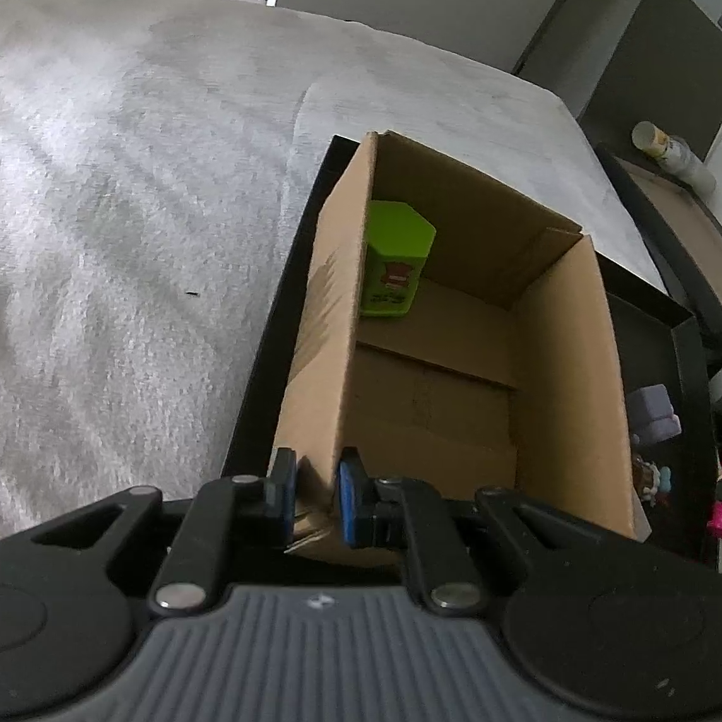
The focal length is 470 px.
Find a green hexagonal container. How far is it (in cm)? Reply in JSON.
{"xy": [396, 262], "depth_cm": 23.4}
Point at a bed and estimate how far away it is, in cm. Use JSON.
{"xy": [40, 209], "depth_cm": 26.3}
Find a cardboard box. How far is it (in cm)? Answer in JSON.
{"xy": [570, 379], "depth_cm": 23.1}
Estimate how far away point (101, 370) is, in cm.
22.7
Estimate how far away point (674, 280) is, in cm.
50.0
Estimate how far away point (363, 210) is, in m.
0.186
